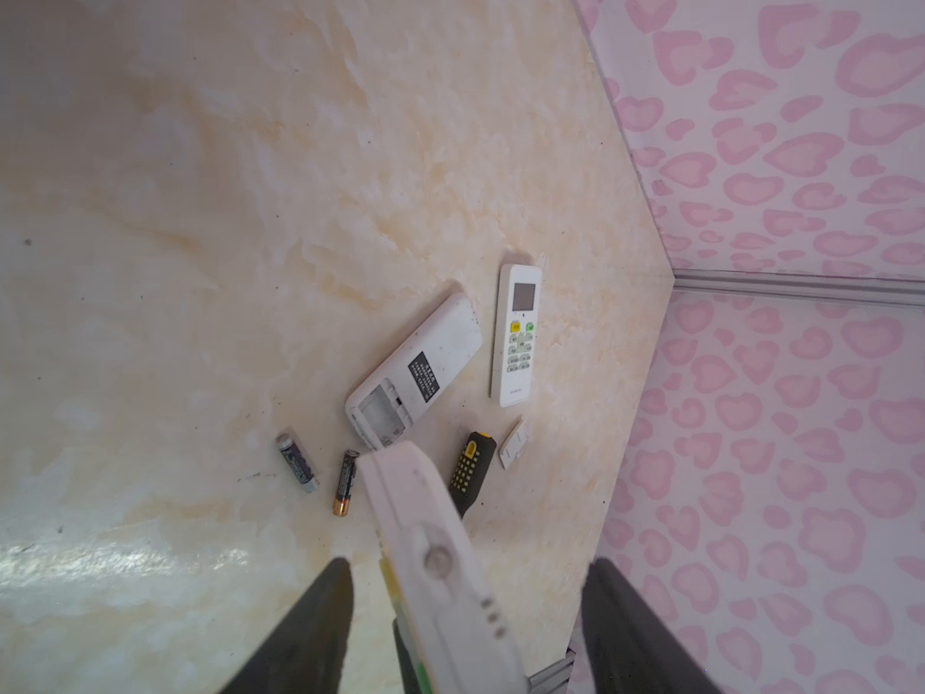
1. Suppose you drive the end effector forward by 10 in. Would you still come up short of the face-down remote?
No.
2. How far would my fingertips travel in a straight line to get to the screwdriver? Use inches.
10.9 in.
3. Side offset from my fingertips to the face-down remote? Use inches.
Left 1.4 in.
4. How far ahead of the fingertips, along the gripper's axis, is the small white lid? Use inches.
11.7 in.
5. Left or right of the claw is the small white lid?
Right.
